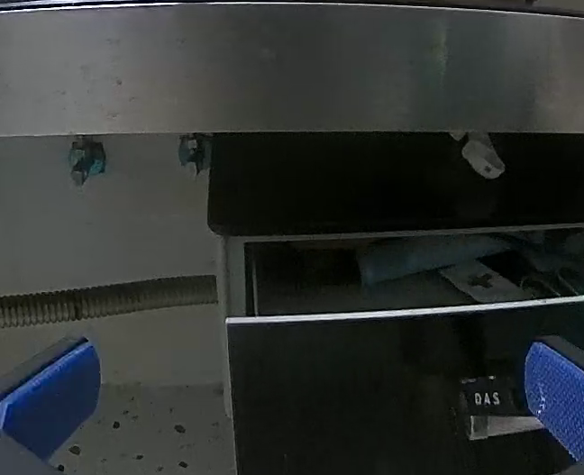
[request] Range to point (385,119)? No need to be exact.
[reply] Point (385,119) is at a depth of 0.35 m.
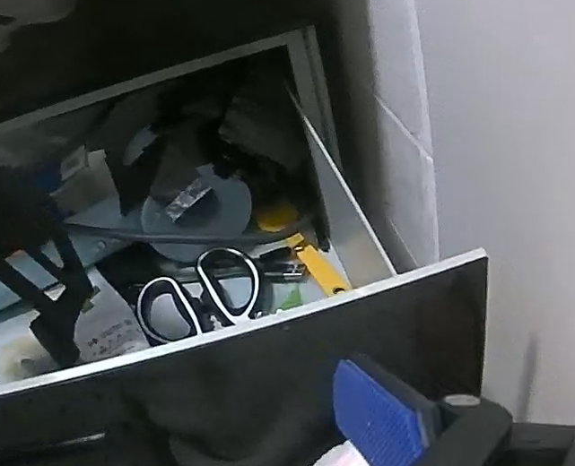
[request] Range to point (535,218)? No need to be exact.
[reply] Point (535,218) is at a depth of 0.25 m.
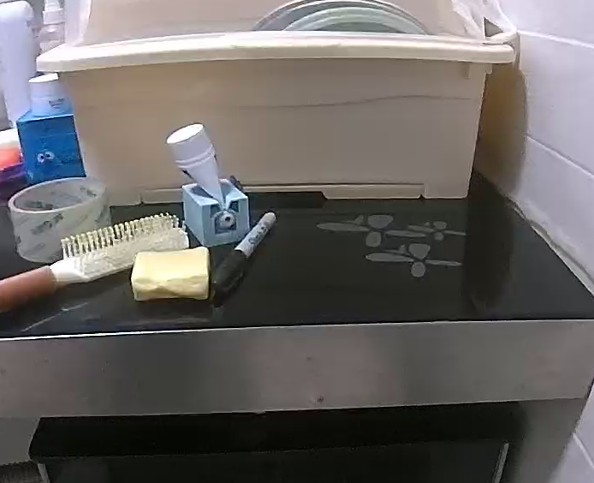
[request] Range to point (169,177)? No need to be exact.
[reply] Point (169,177) is at a depth of 0.66 m.
